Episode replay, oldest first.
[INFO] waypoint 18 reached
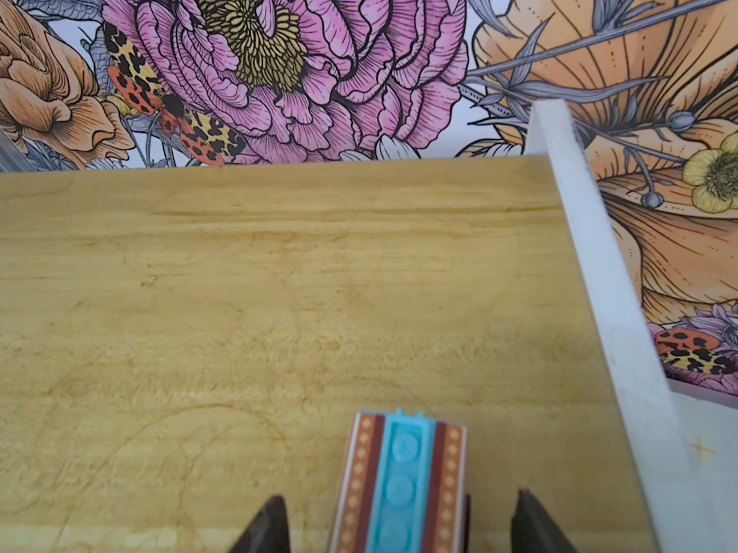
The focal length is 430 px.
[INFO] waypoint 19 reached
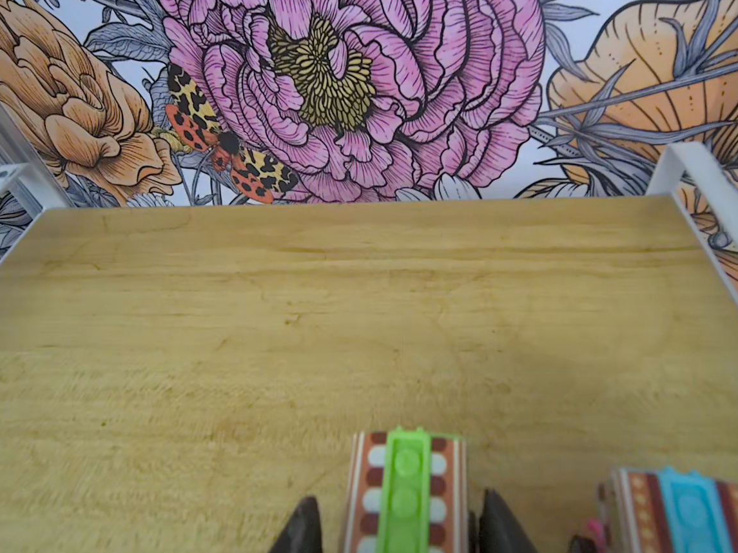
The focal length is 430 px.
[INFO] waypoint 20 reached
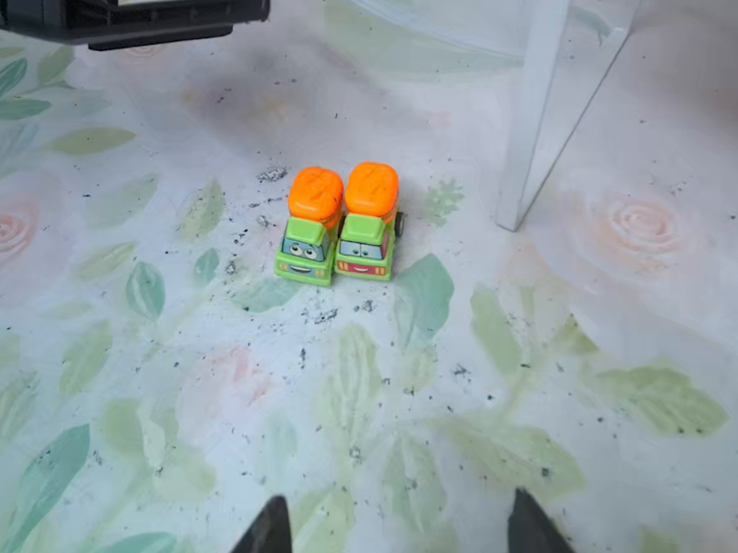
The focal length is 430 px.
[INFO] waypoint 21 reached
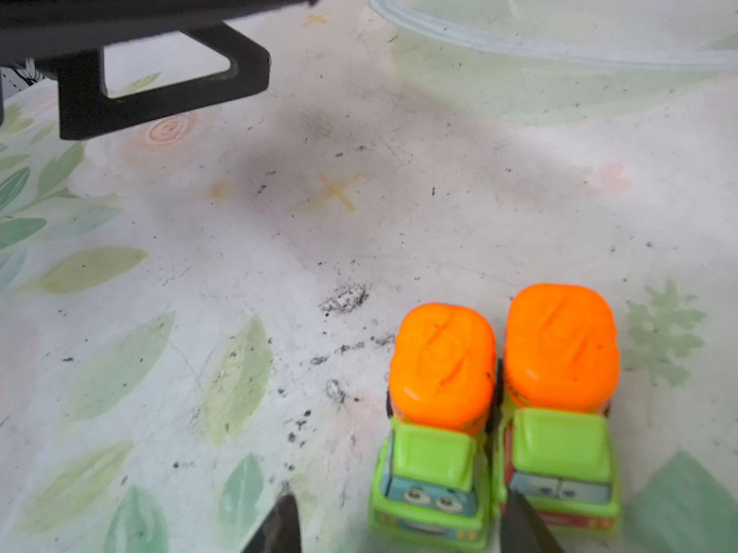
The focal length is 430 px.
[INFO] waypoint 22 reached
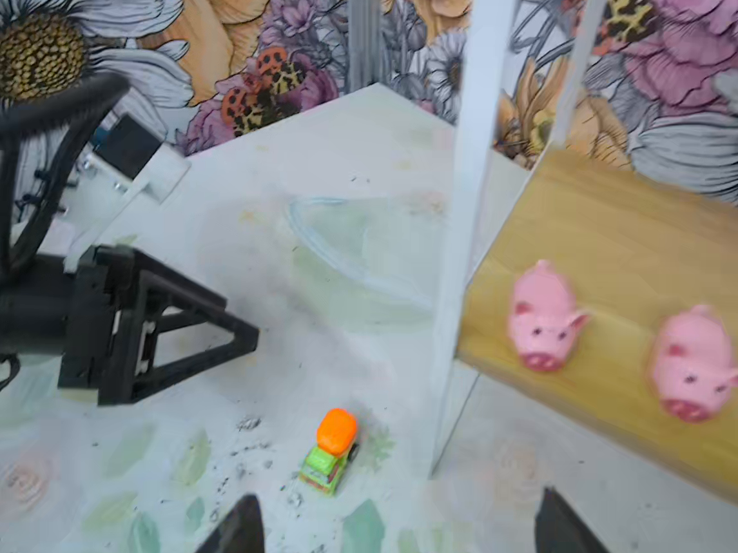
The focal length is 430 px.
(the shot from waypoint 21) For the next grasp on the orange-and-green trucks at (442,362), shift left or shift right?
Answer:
Right, that's it.
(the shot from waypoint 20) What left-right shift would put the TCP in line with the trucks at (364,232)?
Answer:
Roughly 15 mm to the left for the trucks at (364,232).
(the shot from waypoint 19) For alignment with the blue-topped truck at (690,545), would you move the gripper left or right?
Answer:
For the blue-topped truck at (690,545), it's right.
